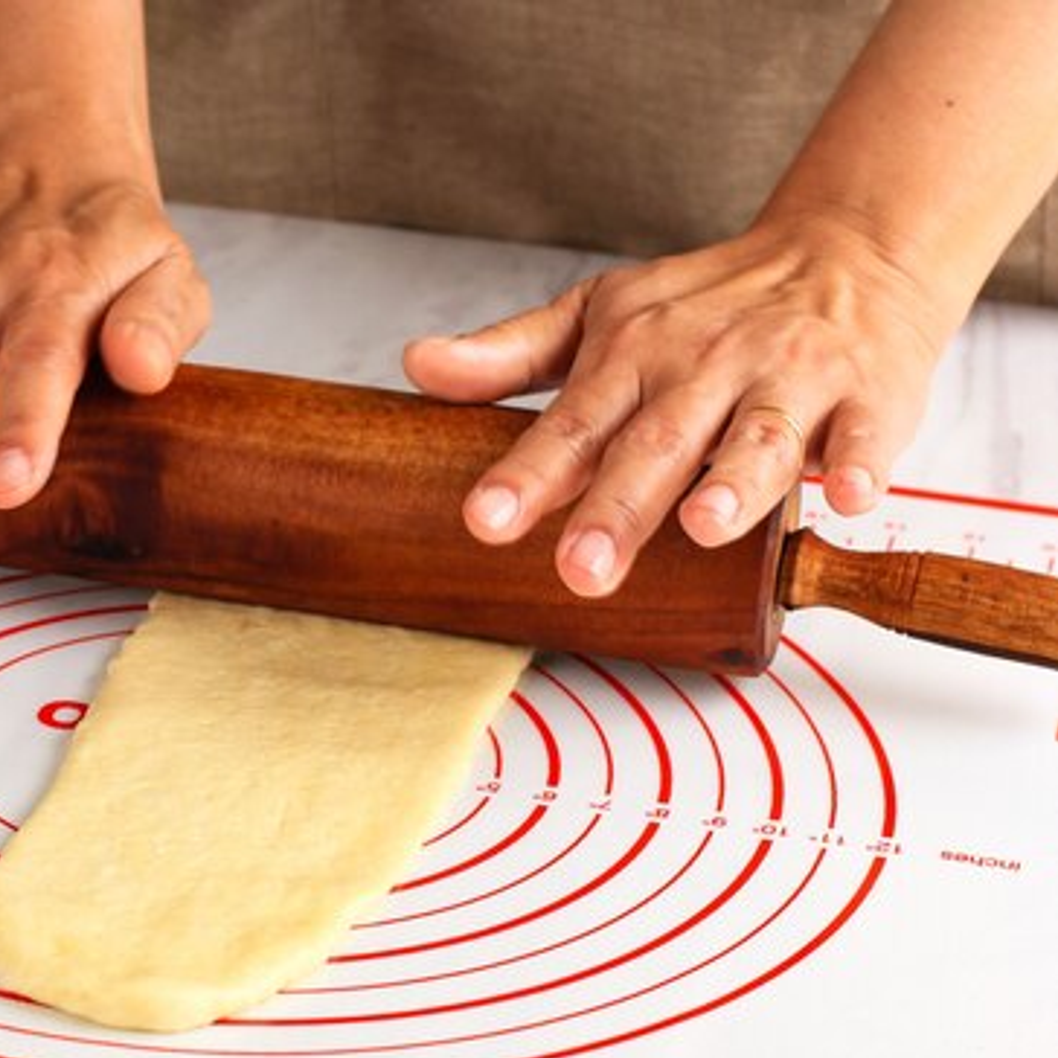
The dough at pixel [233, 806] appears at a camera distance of 800 mm.
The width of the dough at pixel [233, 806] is 74 mm.
